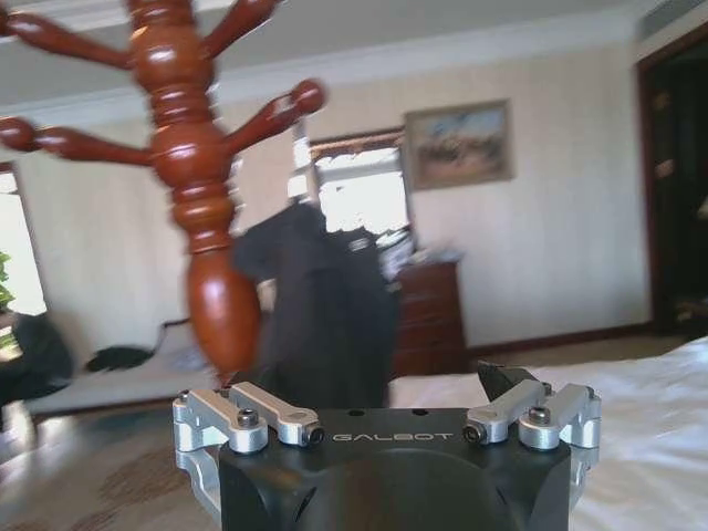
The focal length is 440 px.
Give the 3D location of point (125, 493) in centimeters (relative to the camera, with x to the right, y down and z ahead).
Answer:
(-123.4, 119.1, 230.4)

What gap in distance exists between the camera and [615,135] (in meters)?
3.385

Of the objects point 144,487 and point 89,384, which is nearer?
point 144,487

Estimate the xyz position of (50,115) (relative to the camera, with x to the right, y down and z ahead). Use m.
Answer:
(-2.464, -1.251, 3.469)

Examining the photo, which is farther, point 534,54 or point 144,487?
point 534,54

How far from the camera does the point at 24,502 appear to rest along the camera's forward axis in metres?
2.367

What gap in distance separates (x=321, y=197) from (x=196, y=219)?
9.958 ft

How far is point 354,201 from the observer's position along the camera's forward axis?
343.9 cm

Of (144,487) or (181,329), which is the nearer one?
(144,487)

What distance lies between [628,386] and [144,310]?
3.477m

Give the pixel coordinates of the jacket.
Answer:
[320, 309]

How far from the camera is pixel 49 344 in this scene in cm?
297.7

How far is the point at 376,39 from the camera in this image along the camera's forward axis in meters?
3.157

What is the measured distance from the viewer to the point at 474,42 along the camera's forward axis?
3325 millimetres

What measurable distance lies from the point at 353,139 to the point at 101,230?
7.220 ft

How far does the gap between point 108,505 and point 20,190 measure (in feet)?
8.936

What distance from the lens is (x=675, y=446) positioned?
40.98 inches

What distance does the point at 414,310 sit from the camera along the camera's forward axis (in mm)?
3087
